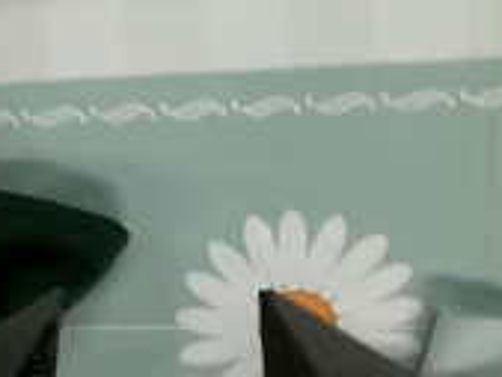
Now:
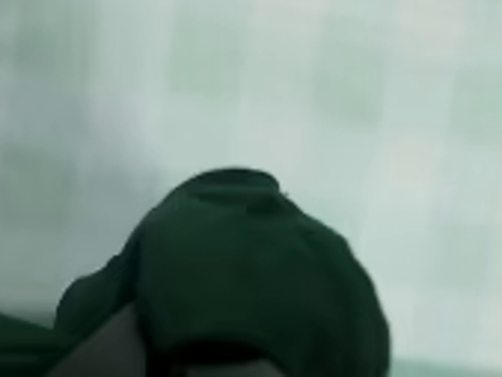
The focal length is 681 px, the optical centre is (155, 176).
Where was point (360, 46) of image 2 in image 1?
out of view
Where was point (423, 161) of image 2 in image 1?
out of view
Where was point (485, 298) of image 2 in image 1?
out of view
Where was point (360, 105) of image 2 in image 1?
out of view
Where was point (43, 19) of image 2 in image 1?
out of view
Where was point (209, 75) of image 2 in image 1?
out of view
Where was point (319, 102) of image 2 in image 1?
out of view
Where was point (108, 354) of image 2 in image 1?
on the gripper
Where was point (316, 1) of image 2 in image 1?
out of view
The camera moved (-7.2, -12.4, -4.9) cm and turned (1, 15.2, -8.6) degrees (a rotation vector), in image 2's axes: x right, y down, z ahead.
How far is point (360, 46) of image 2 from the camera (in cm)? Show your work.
Match in image 1: out of view, so can't triangulate
Depth by eye ≈ 38.3 cm
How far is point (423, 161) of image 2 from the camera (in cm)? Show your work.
Match in image 1: out of view, so can't triangulate
Depth by eye ≈ 39.5 cm
